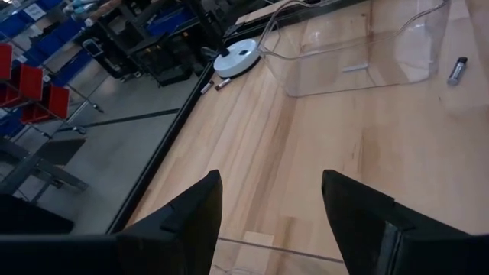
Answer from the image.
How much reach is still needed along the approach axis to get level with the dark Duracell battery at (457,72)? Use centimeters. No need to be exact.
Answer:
Approx. 23 cm.
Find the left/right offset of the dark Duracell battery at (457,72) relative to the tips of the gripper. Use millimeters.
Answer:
Roughly 261 mm right.
